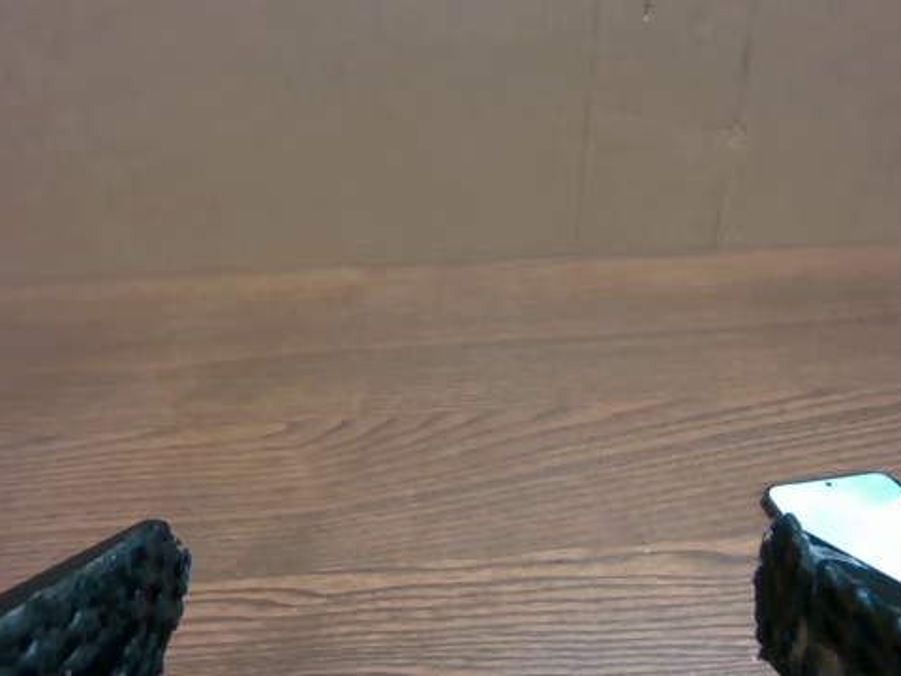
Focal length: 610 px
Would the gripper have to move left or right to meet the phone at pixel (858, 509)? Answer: right
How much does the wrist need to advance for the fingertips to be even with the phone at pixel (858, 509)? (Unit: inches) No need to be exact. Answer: 7
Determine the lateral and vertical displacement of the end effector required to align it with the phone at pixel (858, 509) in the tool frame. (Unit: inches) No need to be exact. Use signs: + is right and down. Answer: [8, 6]
